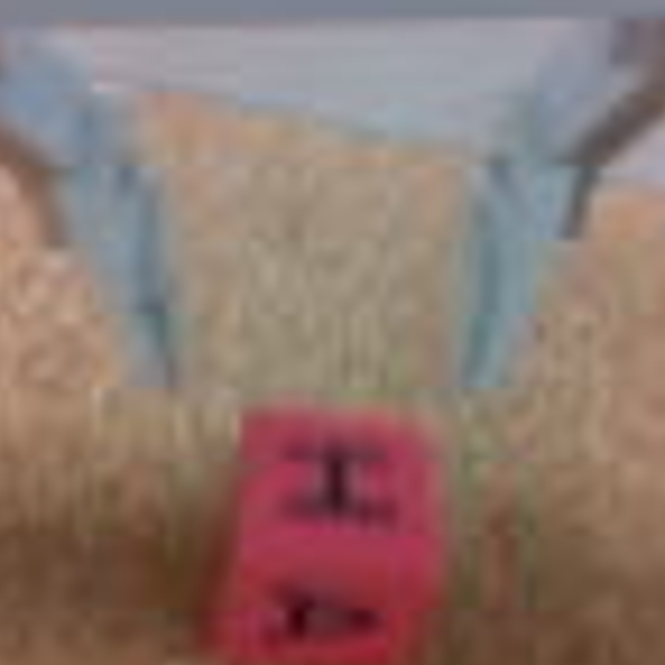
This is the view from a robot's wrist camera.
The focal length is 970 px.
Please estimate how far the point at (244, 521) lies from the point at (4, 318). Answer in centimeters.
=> 9.9
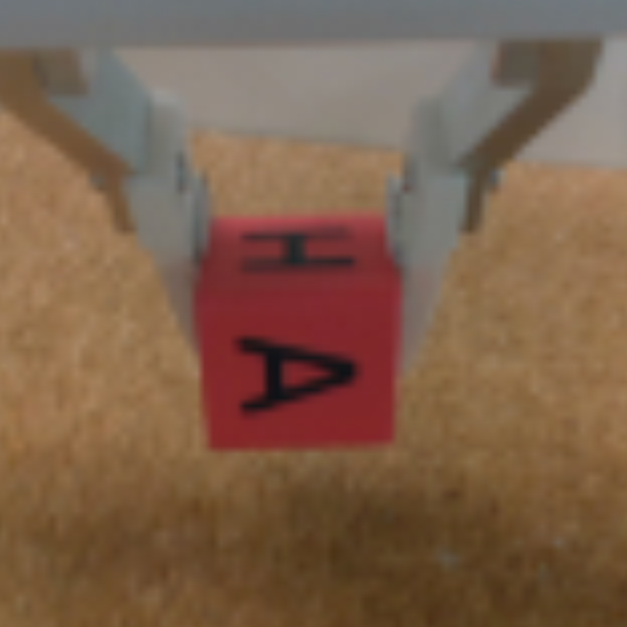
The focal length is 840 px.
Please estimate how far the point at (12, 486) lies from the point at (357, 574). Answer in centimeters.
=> 8.7
